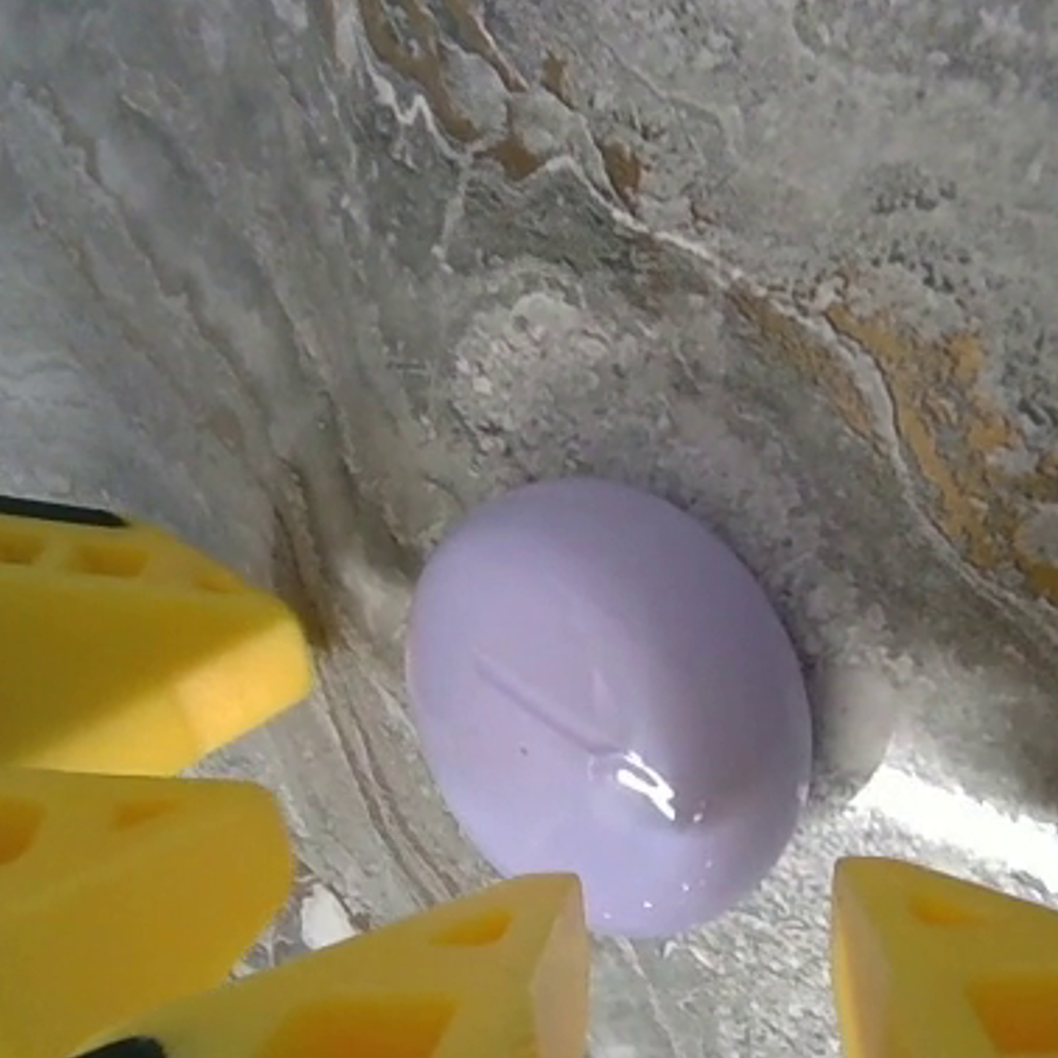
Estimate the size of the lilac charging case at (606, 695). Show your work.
Physical size ≈ 4.7 cm
Opposite edges: (518, 489), (702, 919)
Apparent size = √((702 − 518)² + (919 − 489)²) = 468 px
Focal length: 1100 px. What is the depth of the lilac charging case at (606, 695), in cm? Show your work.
Depth = focal length × physical size ÷ apparent size = 1100 × 4.7 ÷ 468 = 11.0 cm
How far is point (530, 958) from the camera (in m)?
0.073
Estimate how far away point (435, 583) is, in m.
0.118
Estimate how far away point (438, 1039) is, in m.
0.070
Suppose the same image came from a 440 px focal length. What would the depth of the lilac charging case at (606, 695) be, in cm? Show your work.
Depth = focal length × physical size ÷ apparent size = 440 × 4.7 ÷ 468 = 4.4 cm
